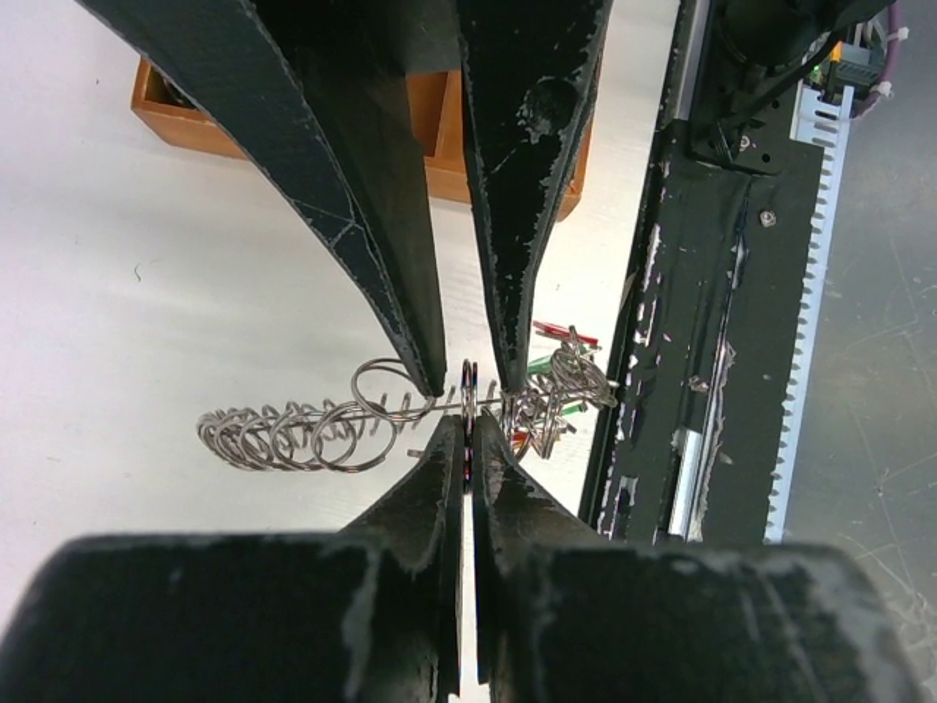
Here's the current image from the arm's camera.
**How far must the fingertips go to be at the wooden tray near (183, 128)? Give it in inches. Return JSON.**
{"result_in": 11.2}

